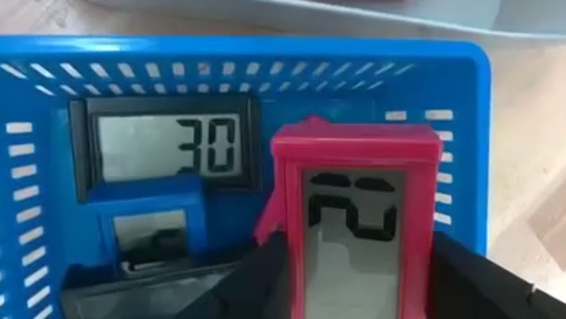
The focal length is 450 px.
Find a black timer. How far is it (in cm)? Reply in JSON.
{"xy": [144, 136], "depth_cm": 14.3}
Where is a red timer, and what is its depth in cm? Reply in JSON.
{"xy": [355, 169], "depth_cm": 9.2}
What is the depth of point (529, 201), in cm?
21.4
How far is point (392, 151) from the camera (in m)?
0.089
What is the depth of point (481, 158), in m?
0.138
